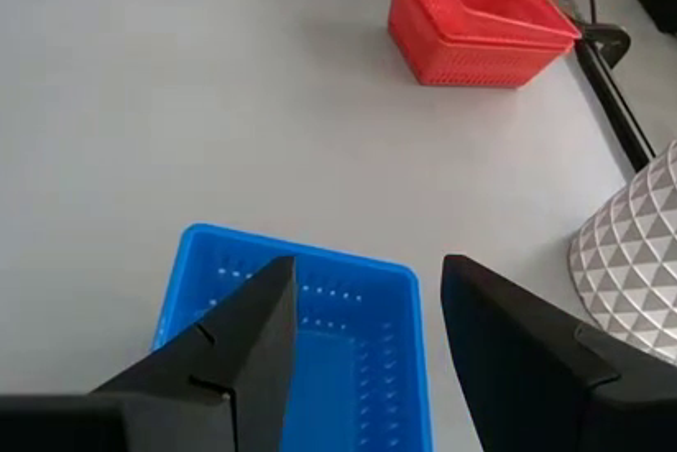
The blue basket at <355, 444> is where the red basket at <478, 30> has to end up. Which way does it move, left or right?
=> left
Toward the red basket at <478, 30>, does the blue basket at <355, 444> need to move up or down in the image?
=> up
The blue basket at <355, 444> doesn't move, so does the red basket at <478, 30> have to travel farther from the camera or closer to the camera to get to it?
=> closer
